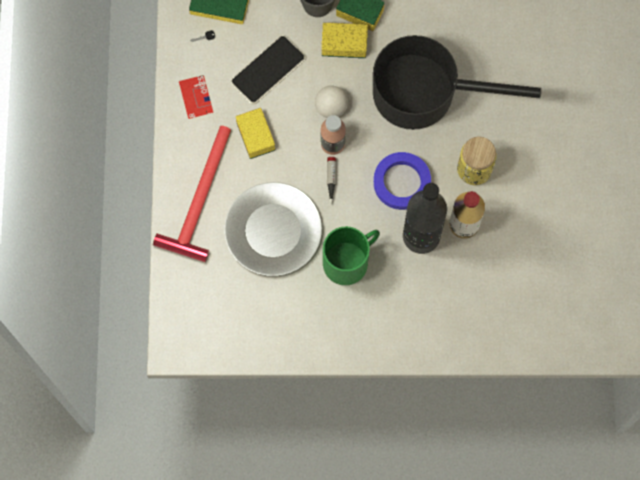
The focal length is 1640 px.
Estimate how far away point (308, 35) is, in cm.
338.8
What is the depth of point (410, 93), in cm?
334.8
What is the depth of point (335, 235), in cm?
319.1
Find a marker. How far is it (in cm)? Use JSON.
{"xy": [331, 176], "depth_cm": 328.5}
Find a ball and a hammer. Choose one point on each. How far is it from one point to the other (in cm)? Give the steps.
Ball: pixel (331, 101), depth ≈ 327.9 cm
Hammer: pixel (196, 205), depth ≈ 326.1 cm
Difference in the image plane ≈ 34.0 cm
Depth difference = 327.9 - 326.1 = 1.8 cm
Distance = sqrt(difference in the image plane^2 + depth difference^2) = sqrt(34.0^2 + 1.8^2) = 34.0 cm
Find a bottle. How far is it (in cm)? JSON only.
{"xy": [333, 135], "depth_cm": 322.2}
